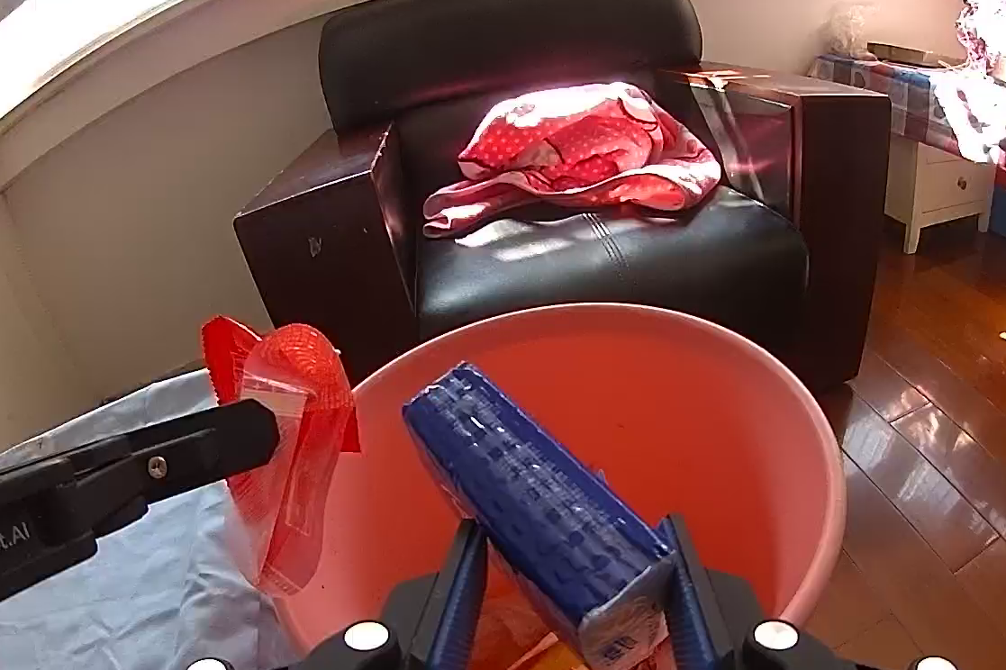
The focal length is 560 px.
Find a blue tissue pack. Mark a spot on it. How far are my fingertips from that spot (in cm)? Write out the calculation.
Where the fingertips would meet: pixel (576, 541), depth ≈ 12.9 cm
Blue tissue pack: pixel (592, 568), depth ≈ 9.8 cm
Ahead = object depth − fingertip depth = 9.8 − 12.9 = -3.1 cm
Right of the fingertips ≈ 0.3 cm
Down from the fingertips ≈ -0.4 cm
Straight-line distance = √(ahead² + right² + down²) = √((-3.1)² + 0.3² + (-0.4)²) = 3.1 cm
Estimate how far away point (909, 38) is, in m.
1.33
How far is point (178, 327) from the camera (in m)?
1.24
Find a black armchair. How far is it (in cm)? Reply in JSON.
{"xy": [776, 256], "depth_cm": 72.3}
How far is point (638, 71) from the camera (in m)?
1.01
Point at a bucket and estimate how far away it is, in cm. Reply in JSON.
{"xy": [686, 414], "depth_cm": 28.2}
